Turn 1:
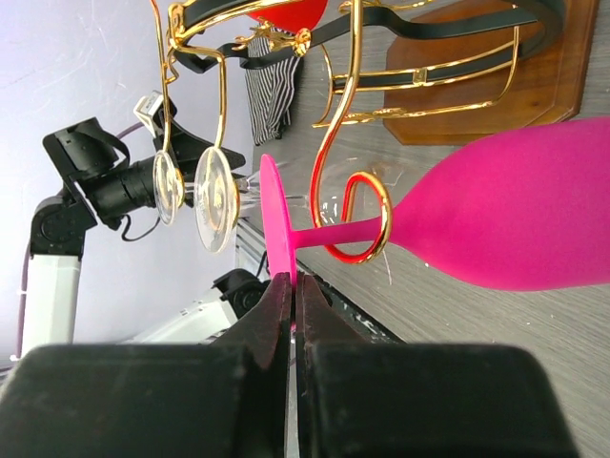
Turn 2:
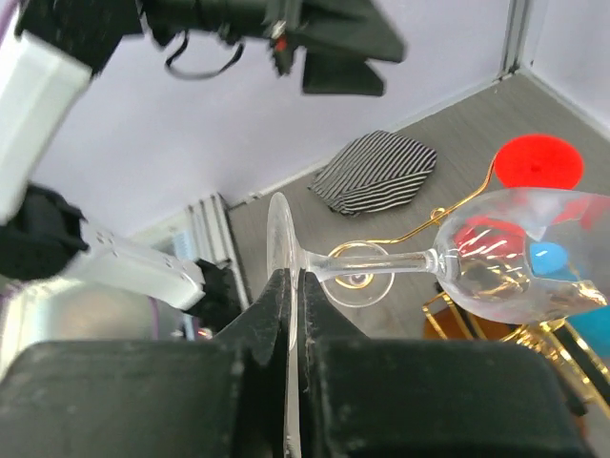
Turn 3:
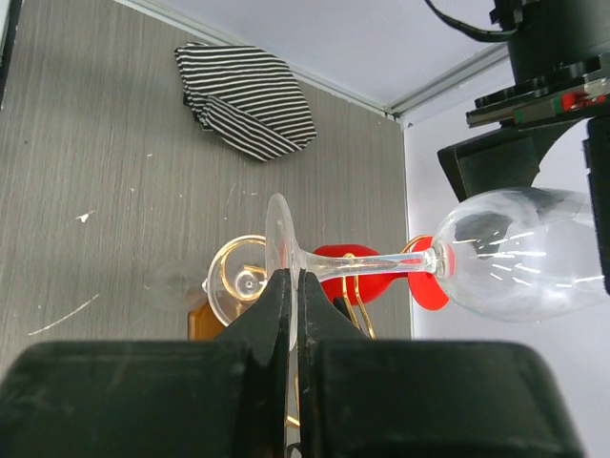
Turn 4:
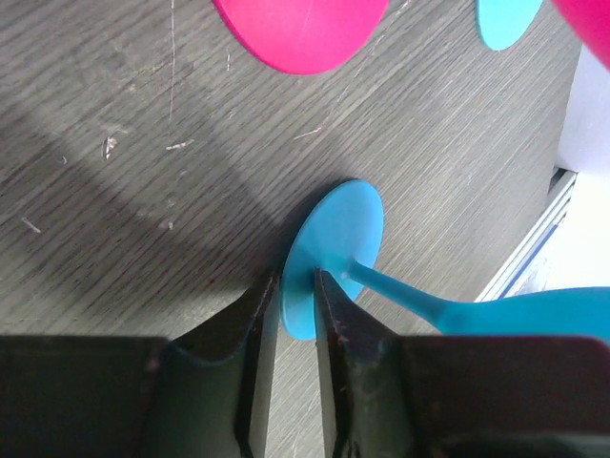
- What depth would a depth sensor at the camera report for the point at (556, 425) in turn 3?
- 3.0cm or so.
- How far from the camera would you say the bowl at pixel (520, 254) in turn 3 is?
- Its depth is about 16.5cm.
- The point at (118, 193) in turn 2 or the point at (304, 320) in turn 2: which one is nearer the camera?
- the point at (304, 320) in turn 2
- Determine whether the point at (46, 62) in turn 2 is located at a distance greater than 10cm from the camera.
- yes
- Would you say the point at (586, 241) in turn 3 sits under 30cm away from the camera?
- yes
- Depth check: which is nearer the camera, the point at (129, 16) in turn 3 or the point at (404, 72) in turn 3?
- Pretty sure it's the point at (129, 16) in turn 3.
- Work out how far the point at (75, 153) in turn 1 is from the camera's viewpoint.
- It's 44.0cm away.
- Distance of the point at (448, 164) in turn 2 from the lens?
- 72.8cm, roughly.
